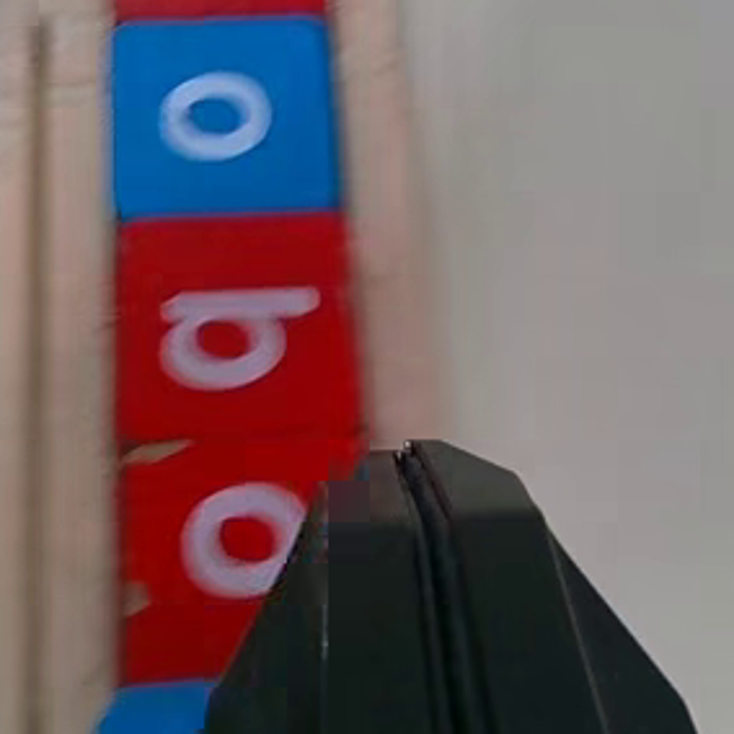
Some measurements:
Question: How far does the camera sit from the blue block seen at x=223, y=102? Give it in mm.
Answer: 146 millimeters

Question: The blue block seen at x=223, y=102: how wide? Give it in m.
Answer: 0.031 meters

